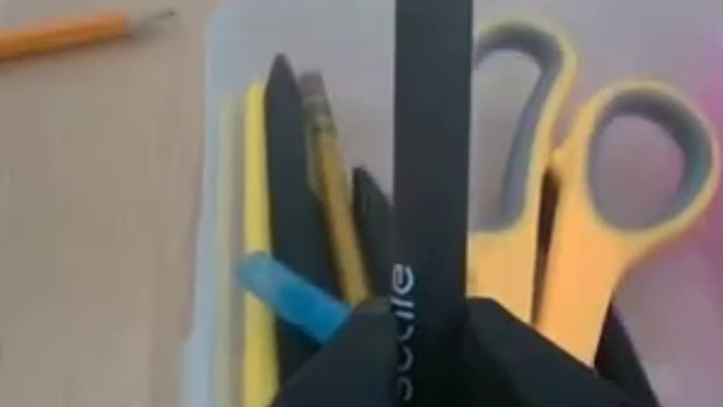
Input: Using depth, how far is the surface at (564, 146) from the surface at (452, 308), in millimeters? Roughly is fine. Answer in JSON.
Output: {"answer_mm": 105}
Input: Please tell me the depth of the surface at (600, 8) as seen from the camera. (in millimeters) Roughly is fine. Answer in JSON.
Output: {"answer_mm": 210}
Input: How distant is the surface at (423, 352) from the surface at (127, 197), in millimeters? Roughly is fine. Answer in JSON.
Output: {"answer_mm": 126}
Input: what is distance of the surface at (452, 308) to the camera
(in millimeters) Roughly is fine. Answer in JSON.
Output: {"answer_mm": 98}
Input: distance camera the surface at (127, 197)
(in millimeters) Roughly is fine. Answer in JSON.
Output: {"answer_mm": 201}
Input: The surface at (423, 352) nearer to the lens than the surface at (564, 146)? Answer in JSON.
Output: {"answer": true}
